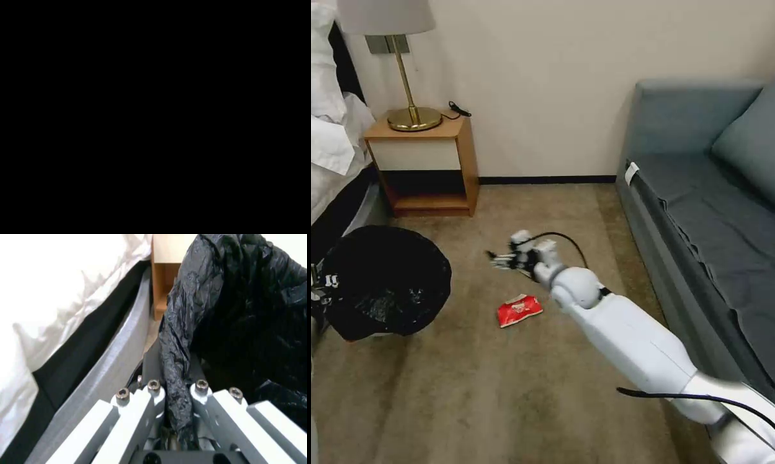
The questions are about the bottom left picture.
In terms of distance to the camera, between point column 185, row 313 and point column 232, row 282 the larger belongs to point column 232, row 282.
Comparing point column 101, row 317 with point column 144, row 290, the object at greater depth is point column 144, row 290.
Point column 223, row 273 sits 0.143m from the camera.
